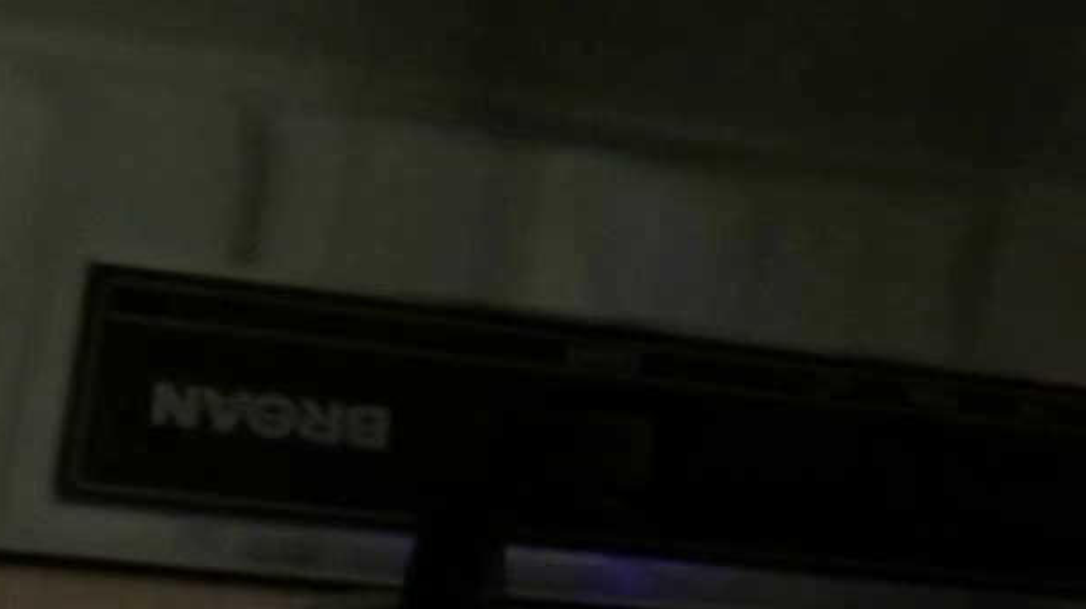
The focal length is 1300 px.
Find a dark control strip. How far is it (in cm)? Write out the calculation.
Location: (1014, 487)
Edges: (596, 553), (620, 325)
Size in the image = √((620 − 596)² + (553 − 325)²) = 229 px
Real size ≈ 3.0 cm
Depth = focal length × real size ÷ size in the image = 1300 × 3.0 ÷ 229 = 17.0 cm
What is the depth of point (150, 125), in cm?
16.7
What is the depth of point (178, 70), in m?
0.166
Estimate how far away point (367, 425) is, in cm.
16.7
